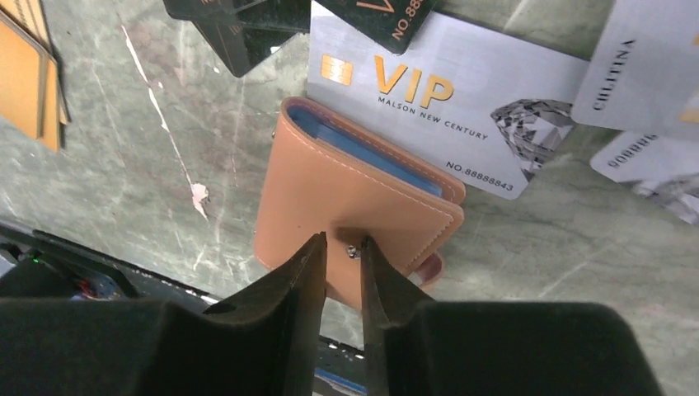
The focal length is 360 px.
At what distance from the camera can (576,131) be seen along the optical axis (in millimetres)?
108

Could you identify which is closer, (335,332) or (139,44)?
(139,44)

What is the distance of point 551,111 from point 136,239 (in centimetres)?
30.4

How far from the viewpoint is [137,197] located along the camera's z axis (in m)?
0.239

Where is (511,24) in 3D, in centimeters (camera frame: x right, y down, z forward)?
(4.2, -4.6, 9.5)

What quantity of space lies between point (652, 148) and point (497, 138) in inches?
1.59

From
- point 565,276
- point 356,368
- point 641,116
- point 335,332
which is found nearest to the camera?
point 641,116

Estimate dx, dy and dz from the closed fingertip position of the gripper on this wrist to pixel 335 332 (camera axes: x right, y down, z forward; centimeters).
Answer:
(-0.9, 8.0, 11.2)

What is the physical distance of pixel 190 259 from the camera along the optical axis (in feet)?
0.898

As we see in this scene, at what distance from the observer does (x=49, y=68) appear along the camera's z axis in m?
0.176

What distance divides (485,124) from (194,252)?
22.7 centimetres

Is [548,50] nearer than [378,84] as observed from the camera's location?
Yes

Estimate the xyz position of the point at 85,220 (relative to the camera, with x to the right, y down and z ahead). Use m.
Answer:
(-0.232, 0.021, 0.304)

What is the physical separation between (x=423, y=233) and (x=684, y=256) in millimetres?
89

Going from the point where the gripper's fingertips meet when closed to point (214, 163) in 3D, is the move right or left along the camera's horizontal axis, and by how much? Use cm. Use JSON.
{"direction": "left", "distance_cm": 6.7}

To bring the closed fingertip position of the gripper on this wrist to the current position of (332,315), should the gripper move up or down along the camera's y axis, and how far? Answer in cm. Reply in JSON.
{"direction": "down", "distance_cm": 6.3}

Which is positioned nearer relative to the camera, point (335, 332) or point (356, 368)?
point (335, 332)

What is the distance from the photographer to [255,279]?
0.254m

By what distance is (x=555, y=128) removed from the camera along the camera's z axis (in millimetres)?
107

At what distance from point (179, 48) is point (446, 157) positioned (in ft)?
0.374

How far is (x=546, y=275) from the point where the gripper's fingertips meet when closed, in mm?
88

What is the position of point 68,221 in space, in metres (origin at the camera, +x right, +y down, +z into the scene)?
(-0.259, 0.023, 0.319)

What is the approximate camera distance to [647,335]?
15.1cm

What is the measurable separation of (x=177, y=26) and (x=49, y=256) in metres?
0.364

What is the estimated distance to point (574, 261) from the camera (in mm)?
140

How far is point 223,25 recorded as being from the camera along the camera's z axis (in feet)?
0.415

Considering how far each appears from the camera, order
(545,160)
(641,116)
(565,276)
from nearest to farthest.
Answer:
(641,116), (545,160), (565,276)
